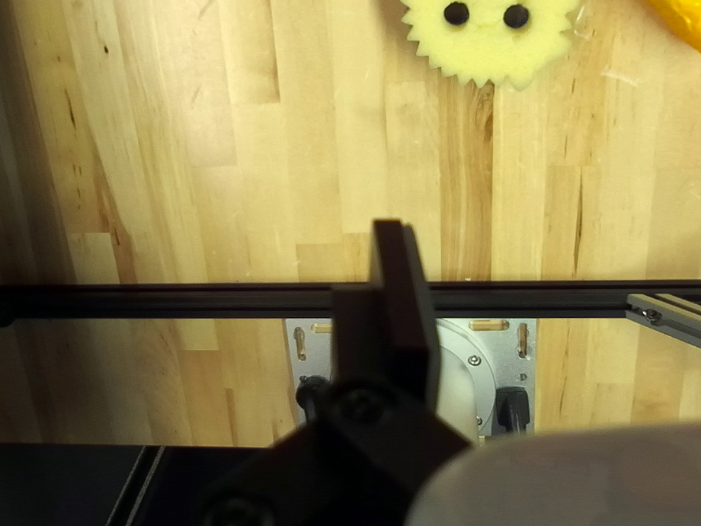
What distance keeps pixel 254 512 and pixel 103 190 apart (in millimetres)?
531

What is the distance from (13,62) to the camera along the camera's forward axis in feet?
1.812

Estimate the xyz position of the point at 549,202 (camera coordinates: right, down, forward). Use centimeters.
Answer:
(13.6, -4.2, 56.3)

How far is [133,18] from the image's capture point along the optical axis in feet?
1.742

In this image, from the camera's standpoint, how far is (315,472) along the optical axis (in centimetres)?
10.0

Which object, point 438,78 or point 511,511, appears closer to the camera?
point 511,511

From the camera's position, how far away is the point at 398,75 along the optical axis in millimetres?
533

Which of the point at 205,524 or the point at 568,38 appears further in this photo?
the point at 568,38

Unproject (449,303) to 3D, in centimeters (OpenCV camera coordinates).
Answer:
(7.2, 2.9, 59.4)

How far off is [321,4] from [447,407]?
0.267m

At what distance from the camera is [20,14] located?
1.762ft

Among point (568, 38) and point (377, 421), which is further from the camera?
point (568, 38)

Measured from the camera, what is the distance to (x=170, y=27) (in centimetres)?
53.1

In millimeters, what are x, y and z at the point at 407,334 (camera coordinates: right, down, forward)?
(8, 10, 111)

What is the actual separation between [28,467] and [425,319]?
2.627ft

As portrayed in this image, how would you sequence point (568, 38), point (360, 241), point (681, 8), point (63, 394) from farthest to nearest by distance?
point (63, 394), point (360, 241), point (568, 38), point (681, 8)

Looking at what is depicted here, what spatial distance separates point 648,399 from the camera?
62.5cm

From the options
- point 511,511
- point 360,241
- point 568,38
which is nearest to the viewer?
point 511,511

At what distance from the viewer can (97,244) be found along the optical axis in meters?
0.611

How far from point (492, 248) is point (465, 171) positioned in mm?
61

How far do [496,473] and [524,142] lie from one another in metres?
0.490

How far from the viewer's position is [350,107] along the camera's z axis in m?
0.545

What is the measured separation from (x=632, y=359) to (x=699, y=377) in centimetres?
5.1
